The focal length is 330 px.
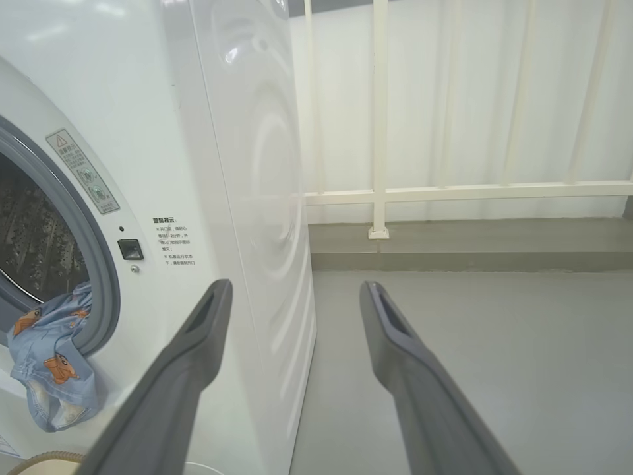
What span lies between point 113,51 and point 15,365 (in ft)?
1.38

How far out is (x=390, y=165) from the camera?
46.09 inches

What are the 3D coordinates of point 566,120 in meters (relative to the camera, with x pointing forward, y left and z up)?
(1.046, -0.747, 0.349)

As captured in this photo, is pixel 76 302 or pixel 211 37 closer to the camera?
pixel 211 37

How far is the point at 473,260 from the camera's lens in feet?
3.54

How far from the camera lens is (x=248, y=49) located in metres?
0.35

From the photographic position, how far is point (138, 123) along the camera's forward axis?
23.6cm

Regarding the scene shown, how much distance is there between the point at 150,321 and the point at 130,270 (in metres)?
0.07

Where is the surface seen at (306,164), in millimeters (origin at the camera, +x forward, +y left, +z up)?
(1193, 34, 260)

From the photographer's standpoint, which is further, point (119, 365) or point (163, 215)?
point (119, 365)

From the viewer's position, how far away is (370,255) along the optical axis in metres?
1.14

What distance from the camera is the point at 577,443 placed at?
533 mm

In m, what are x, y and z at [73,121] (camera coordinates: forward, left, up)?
(0.246, 0.191, 0.093)

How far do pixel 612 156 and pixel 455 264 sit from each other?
0.57 m

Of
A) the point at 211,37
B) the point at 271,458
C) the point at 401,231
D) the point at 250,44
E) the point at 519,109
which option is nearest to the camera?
the point at 211,37

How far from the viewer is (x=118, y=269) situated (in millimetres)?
317

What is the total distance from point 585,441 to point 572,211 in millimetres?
916

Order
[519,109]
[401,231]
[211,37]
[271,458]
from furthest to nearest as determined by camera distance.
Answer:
[401,231]
[519,109]
[271,458]
[211,37]

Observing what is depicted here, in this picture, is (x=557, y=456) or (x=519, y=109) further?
(x=519, y=109)

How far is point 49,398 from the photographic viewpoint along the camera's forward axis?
392 mm

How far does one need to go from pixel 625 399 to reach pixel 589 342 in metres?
0.16

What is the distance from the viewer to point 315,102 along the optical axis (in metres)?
1.10

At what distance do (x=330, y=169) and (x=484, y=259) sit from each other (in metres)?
0.59
